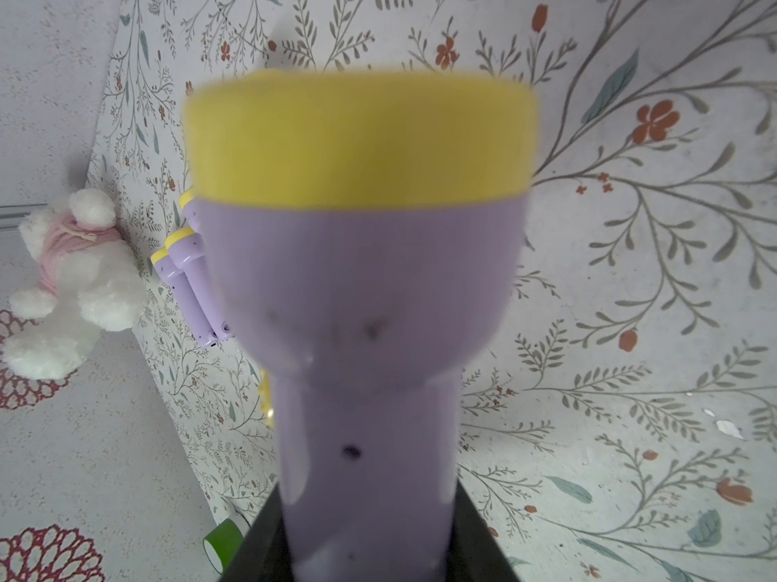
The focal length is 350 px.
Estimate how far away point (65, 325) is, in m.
0.465
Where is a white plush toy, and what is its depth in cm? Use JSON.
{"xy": [89, 296], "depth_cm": 43.8}
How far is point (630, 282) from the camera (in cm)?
16.9
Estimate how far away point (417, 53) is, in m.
0.202
